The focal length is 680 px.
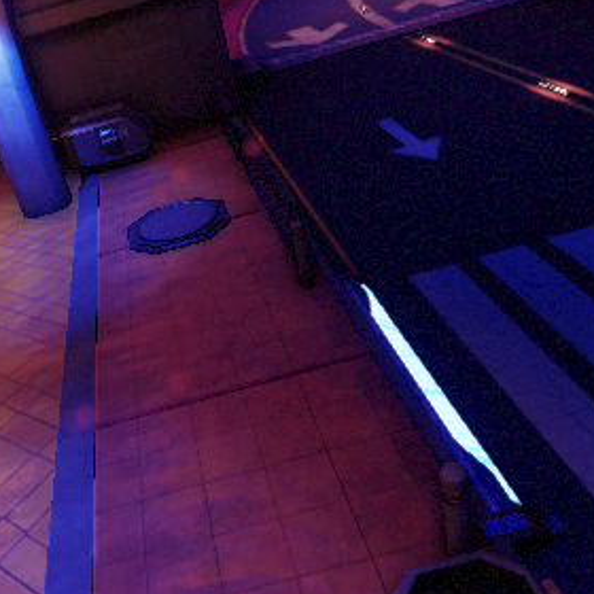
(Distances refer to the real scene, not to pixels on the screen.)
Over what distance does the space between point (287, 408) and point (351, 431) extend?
0.86 m

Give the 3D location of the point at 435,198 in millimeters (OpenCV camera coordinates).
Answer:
(2364, -1795, 12664)

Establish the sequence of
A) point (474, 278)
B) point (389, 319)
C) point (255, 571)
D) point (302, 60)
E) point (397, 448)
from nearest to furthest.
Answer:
1. point (255, 571)
2. point (397, 448)
3. point (389, 319)
4. point (474, 278)
5. point (302, 60)

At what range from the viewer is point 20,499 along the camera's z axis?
7.66 m

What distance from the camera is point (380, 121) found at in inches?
646

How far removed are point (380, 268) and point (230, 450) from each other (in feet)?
14.3

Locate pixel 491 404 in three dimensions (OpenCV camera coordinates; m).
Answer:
(2.10, 1.18, 8.23)

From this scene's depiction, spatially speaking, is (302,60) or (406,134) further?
(302,60)

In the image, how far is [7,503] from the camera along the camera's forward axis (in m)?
7.63

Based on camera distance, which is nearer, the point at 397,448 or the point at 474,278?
the point at 397,448

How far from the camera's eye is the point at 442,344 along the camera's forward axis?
364 inches

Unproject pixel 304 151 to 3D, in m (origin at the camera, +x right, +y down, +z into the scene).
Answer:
(0.07, -3.38, 15.75)

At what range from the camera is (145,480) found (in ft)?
25.2

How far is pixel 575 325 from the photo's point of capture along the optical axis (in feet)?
30.1

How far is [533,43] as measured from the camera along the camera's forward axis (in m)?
19.2

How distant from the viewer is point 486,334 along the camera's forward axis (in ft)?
30.4

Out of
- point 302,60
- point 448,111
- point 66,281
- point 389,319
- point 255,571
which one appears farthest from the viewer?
point 302,60

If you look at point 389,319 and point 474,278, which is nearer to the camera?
point 389,319

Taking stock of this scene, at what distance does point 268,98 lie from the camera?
19.8 metres

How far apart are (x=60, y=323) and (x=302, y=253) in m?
4.17

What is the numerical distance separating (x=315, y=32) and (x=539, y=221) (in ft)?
56.2

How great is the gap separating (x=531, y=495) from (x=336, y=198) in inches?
294

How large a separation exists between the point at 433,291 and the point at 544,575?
456 centimetres
